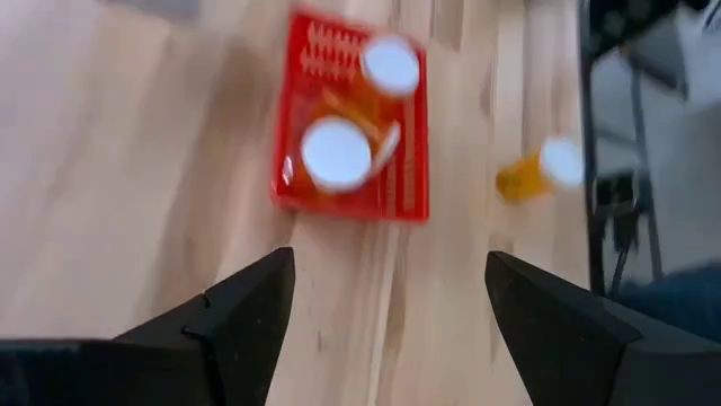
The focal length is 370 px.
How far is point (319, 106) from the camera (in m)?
0.280
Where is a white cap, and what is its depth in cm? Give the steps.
Position in the image: (334, 146)
Endpoints: (336, 116), (336, 191)
Apparent size = 191 - 116 = 75 px
True size ≈ 5.0 cm
Distance = focal length · true size / apparent size = 370 · 5.0 / 75 = 24.7 cm
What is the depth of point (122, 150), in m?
0.251
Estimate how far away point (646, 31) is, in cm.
65.5
